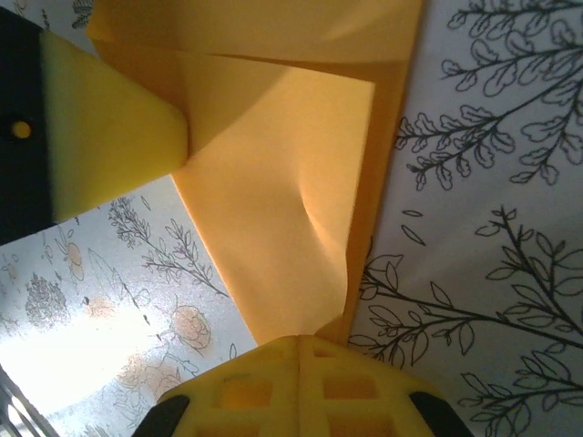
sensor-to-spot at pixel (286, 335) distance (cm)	9
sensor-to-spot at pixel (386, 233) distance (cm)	7
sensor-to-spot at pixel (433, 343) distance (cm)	7
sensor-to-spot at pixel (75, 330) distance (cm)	17
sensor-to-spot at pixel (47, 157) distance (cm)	7
